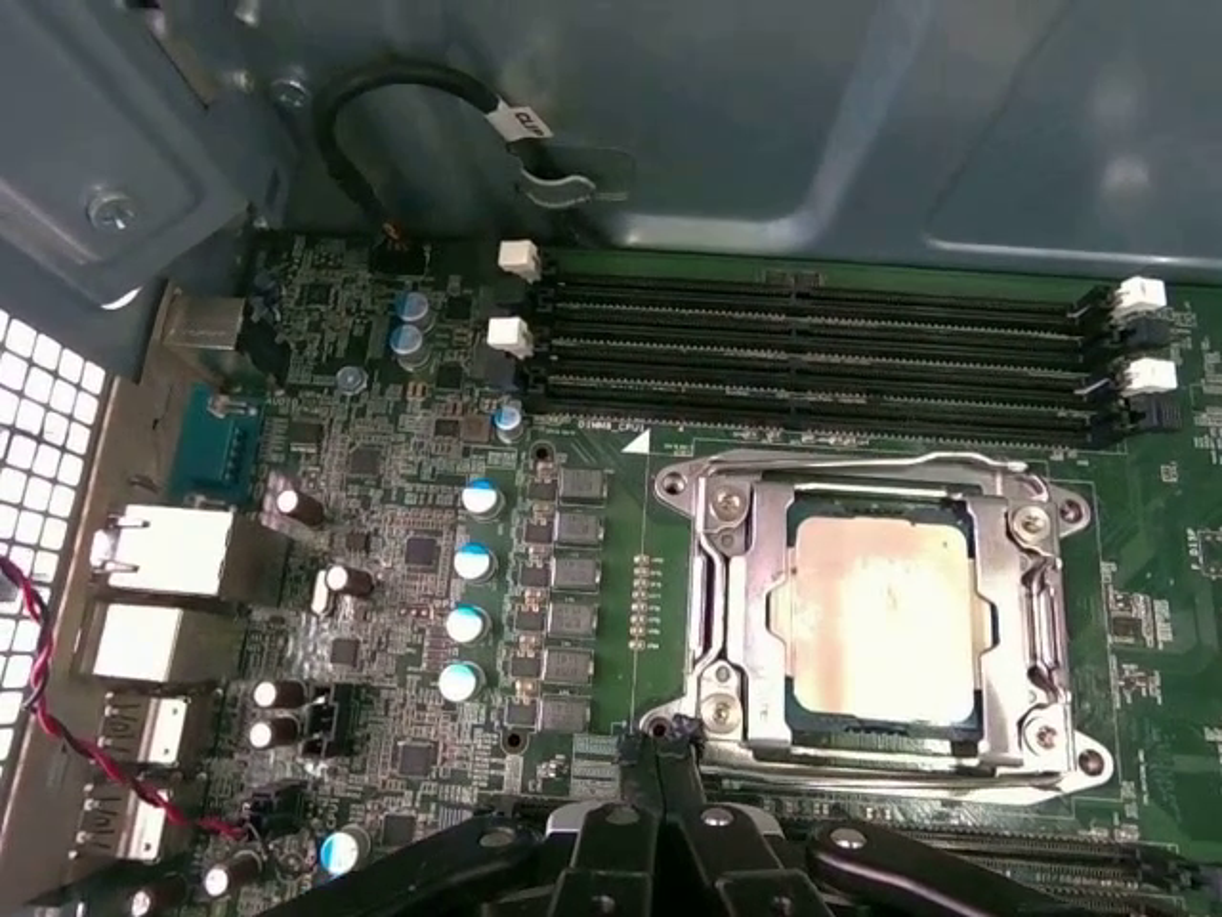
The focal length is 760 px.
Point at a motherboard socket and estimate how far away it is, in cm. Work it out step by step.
Position in the image: (871, 623)
Opposite edges: (689, 609), (1066, 633)
Apparent size = √((1066 - 689)² + (633 - 609)²) = 378 px
Actual size ≈ 8.4 cm
Distance from the camera = focal length · actual size / apparent size = 760 · 8.4 / 378 = 16.9 cm
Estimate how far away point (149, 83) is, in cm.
12.0
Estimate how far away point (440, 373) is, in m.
0.190
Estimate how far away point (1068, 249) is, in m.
0.188
